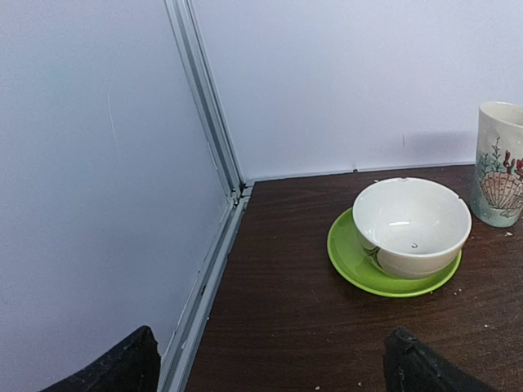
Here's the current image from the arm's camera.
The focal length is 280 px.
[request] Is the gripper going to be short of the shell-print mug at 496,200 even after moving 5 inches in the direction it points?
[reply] Yes.
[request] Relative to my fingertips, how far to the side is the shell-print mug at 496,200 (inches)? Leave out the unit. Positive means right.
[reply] 10.5
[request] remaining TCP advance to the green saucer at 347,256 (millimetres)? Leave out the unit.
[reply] 171
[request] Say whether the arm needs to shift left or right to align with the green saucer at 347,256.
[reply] right
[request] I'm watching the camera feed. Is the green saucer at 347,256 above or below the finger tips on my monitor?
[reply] Above.
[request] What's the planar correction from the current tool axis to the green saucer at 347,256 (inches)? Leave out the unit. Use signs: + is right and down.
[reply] (3.2, 3.2)
